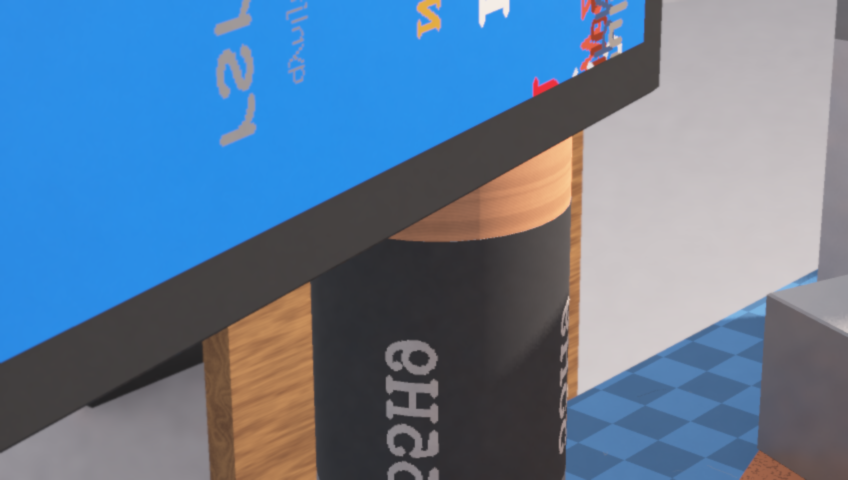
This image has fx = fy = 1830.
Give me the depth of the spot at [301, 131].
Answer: 25.3 centimeters.
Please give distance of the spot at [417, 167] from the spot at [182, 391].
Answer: 201.1 centimeters.
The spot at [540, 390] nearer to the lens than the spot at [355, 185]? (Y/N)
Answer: N.
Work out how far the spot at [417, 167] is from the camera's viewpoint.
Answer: 28.3 centimeters.
